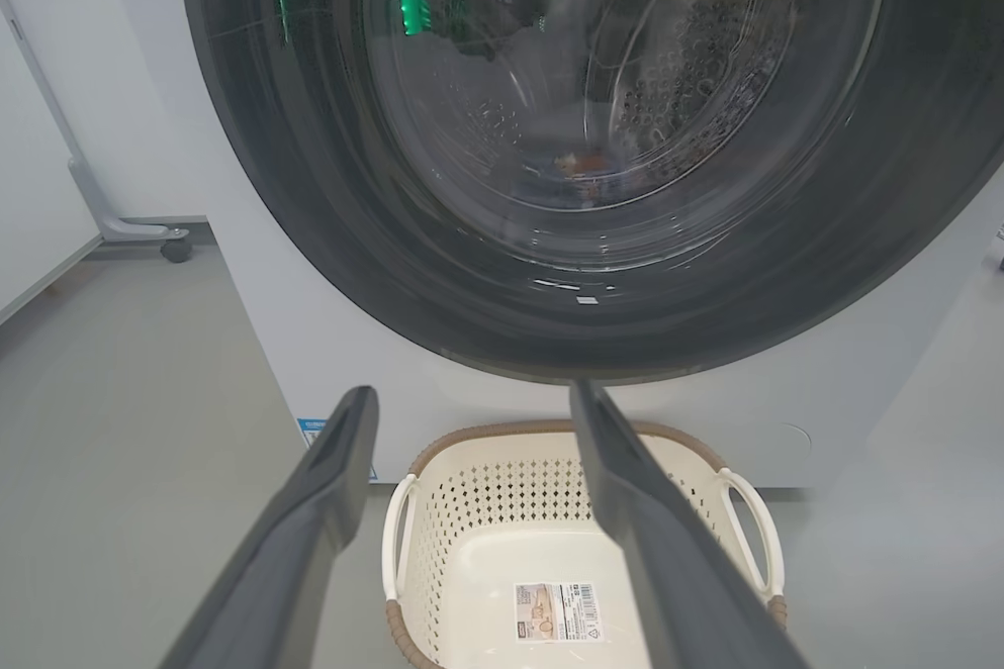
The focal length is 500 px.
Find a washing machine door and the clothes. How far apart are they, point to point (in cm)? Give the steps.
Washing machine door: at (322, 205), depth ~ 33.1 cm
Clothes: at (579, 165), depth ~ 35.4 cm
Difference across the image ~ 18.0 cm
Depth difference = 35.4 - 33.1 = 2.3 cm
Distance = sqrt(difference across the image**2 + depth difference**2) = sqrt(18.0**2 + 2.3**2) = 18.1 cm
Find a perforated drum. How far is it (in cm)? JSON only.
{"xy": [706, 74], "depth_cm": 30.9}
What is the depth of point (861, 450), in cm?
57.4
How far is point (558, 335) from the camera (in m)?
0.37
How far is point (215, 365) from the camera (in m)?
0.76
